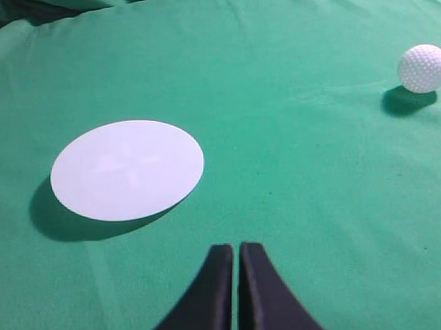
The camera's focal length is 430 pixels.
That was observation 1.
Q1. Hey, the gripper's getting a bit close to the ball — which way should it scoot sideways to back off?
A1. left

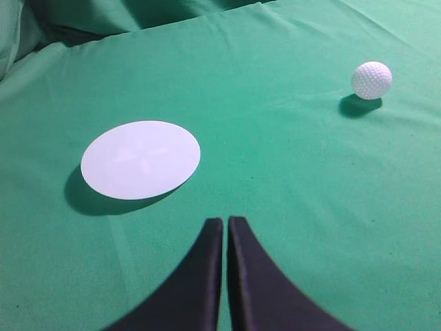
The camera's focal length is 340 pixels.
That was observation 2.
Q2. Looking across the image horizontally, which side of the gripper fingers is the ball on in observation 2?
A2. right

